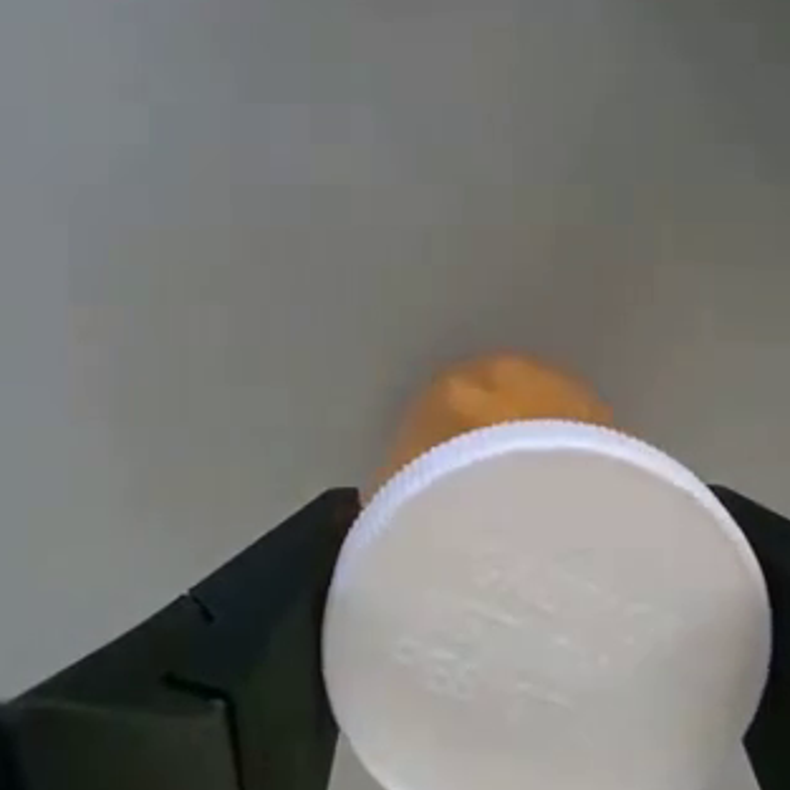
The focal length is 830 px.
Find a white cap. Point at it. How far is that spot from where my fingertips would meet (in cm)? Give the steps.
Where the fingertips would meet: at (548, 532), depth ≈ 10.9 cm
White cap: at (548, 637), depth ≈ 8.3 cm
Forward = object depth − fingertip depth = 8.3 − 10.9 = -2.6 cm
Right of the fingertips ≈ -0.2 cm
Down from the fingertips ≈ 0.6 cm
Straight-line distance = √(forward² + right² + down²) = √((-2.6)² + (-0.2)² + 0.6²) = 2.7 cm
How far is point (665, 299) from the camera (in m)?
0.138
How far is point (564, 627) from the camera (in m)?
0.082
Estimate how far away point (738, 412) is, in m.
0.142
